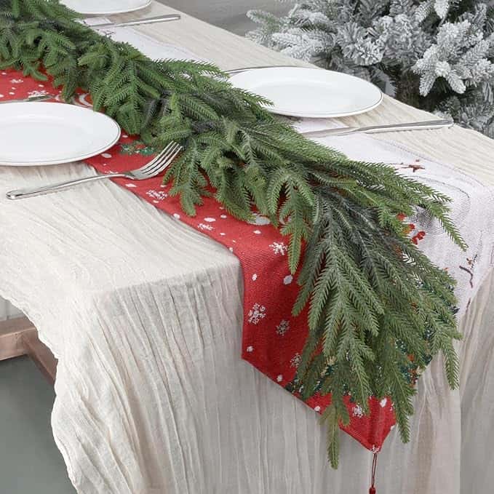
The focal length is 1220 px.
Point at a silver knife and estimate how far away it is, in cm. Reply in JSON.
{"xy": [380, 129], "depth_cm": 163.9}
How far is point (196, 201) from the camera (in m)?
1.412
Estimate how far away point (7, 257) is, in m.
1.390
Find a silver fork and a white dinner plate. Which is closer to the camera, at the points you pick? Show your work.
Silver fork: at (132, 175), depth ≈ 147.9 cm
White dinner plate: at (310, 92), depth ≈ 178.1 cm
Depths: 147.9 < 178.1
Closer to the camera: silver fork
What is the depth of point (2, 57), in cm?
185.1
